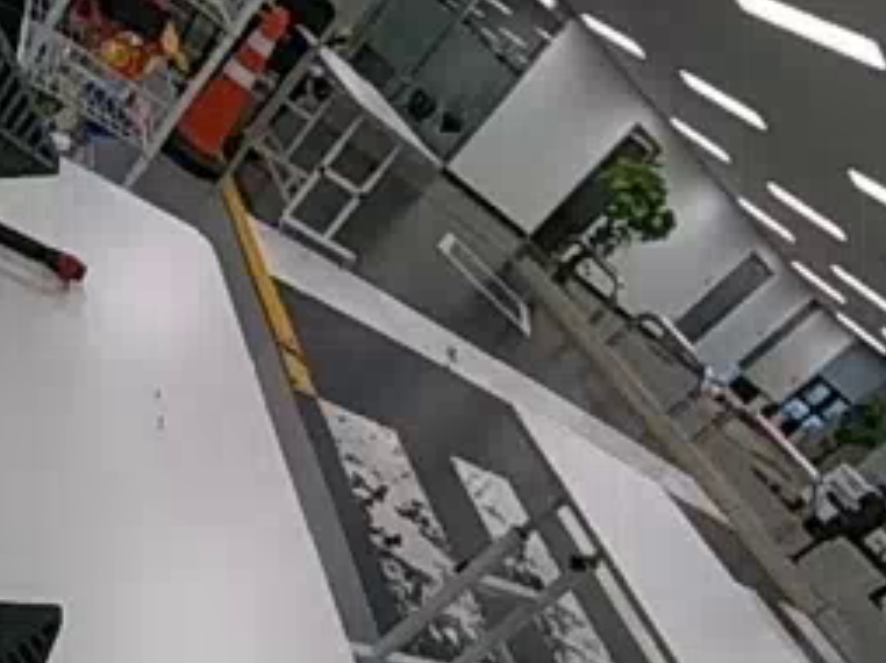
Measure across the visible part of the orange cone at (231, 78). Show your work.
Physical size ≈ 59.9 cm
Endpoints: (196, 154), (256, 28)
Size in pixels = √((256 − 196)² + (154 − 28)²) = 140 px
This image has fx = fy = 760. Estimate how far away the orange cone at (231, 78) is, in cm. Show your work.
Depth = focal length × physical size / size in pixels = 760 × 59.9 / 140 = 325.2 cm
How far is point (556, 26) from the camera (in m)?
7.173
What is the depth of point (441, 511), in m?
2.662
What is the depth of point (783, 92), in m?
5.577
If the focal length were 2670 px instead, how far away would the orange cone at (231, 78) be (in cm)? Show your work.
Depth = focal length × physical size / size in pixels = 2670 × 59.9 / 140 = 1142.4 cm
